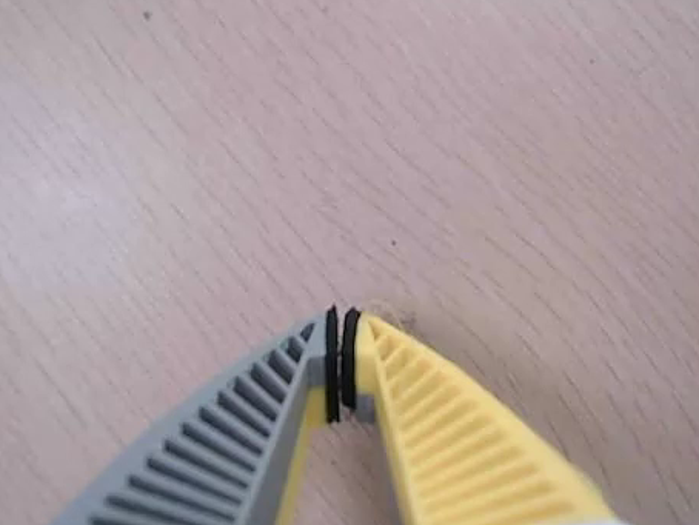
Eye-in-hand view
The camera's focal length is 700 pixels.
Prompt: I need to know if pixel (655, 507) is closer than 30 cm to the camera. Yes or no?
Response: yes

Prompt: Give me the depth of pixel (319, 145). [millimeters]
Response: 140

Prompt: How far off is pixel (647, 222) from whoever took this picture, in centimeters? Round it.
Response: 14

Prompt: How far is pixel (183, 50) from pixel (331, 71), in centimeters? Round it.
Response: 3

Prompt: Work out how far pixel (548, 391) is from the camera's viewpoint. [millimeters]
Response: 137

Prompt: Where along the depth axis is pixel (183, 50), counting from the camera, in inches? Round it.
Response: 6

